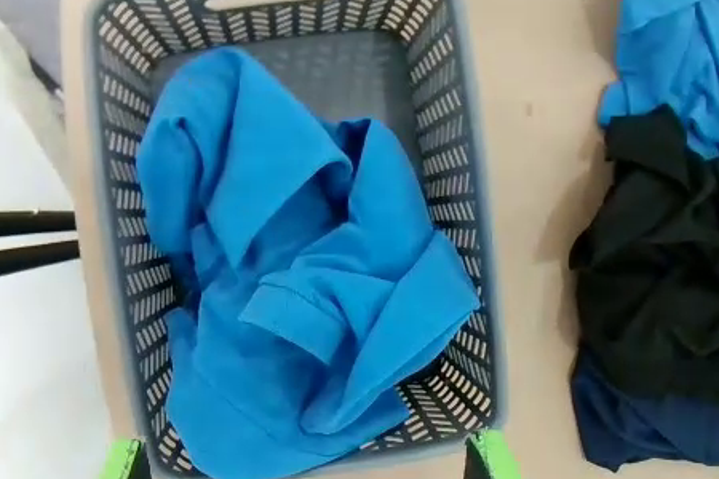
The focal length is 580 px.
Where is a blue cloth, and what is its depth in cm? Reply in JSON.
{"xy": [289, 219], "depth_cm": 32.6}
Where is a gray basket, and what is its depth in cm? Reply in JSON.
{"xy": [353, 34], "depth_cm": 41.9}
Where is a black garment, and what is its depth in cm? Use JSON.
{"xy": [710, 297], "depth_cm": 38.2}
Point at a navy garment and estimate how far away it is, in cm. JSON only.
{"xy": [623, 430], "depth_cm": 44.5}
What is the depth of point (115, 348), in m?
0.443
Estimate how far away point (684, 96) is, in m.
0.423
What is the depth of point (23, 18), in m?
1.178
